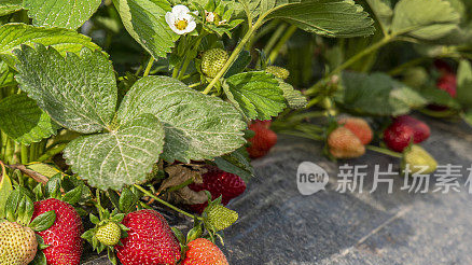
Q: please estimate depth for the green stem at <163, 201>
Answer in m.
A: 0.484
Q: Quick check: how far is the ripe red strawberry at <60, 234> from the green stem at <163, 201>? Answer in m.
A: 0.056
